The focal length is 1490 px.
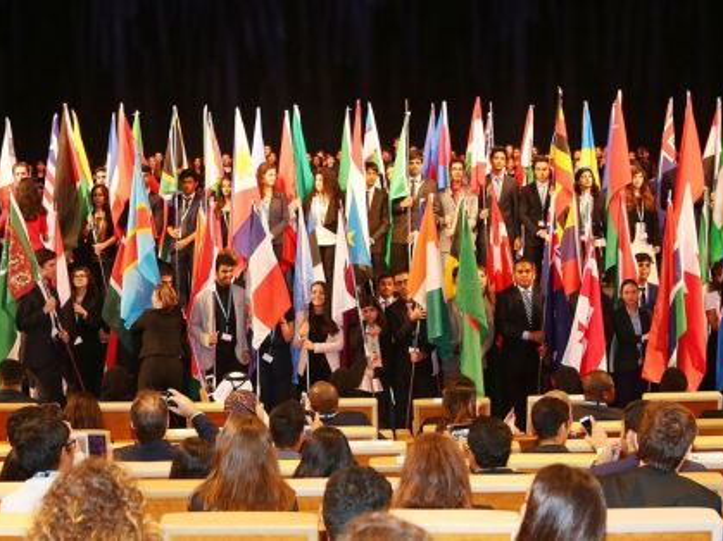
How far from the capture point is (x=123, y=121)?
1601 cm

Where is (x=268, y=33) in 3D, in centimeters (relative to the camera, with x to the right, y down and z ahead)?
(-160, -406, 2553)

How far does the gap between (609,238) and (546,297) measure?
87cm

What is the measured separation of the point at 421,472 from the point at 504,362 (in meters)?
7.88

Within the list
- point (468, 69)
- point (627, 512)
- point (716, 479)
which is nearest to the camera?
point (627, 512)

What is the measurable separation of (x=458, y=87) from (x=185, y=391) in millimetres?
13282

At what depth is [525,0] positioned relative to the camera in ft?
82.9

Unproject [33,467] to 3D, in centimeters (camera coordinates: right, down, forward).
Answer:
(-147, 88, 663)

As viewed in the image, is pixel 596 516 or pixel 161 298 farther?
pixel 161 298

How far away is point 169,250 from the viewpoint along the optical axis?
1601cm

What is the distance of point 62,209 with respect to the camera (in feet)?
50.9

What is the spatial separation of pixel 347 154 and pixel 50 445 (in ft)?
33.6

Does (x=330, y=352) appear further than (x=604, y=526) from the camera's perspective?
Yes

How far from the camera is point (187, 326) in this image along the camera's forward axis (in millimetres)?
13522

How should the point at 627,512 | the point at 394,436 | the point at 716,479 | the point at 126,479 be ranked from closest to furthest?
the point at 126,479, the point at 627,512, the point at 716,479, the point at 394,436

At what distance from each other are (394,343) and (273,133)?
41.5 feet

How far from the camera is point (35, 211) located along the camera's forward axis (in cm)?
1535

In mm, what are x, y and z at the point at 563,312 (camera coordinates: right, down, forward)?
(1889, 396, 14037)

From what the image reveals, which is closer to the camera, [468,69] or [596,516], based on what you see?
[596,516]

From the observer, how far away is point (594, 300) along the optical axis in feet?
43.0

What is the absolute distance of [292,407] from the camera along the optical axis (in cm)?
828

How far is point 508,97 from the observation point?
25473 millimetres

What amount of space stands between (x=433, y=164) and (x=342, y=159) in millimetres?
1261
